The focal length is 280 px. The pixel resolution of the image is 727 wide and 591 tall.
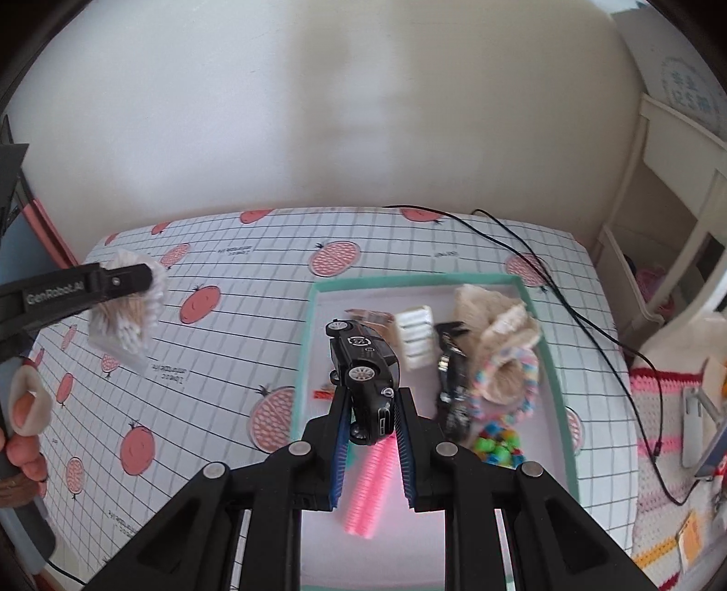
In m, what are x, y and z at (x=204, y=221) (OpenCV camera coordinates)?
(-0.325, -0.157, 0.502)

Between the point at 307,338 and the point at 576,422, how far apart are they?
0.925 feet

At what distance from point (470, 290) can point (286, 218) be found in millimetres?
327

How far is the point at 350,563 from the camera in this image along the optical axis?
0.15 m

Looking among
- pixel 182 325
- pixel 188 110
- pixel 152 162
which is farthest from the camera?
pixel 152 162

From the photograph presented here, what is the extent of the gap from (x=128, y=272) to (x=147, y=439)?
22.5 cm

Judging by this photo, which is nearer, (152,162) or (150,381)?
(150,381)

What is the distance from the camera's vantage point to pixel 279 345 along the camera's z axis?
0.964 ft

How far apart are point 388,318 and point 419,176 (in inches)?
11.94

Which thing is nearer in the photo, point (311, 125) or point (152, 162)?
point (311, 125)

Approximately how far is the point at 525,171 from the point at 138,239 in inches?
33.26

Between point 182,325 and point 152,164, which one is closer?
point 182,325

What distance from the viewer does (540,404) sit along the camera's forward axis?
0.702 feet

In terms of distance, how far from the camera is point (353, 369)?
0.11 metres

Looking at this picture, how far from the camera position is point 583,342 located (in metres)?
0.25

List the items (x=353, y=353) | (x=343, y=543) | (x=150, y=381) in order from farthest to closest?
(x=150, y=381), (x=343, y=543), (x=353, y=353)

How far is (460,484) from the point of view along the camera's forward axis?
0.06m

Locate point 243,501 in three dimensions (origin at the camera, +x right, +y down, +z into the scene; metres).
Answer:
(-0.033, 0.054, 0.056)

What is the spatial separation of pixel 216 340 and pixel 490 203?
479 millimetres

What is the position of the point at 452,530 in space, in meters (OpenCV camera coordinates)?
(0.020, 0.051, 0.044)

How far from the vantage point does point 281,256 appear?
39.2 centimetres

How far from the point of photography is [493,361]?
20.4cm

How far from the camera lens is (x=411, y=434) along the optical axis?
8.1cm
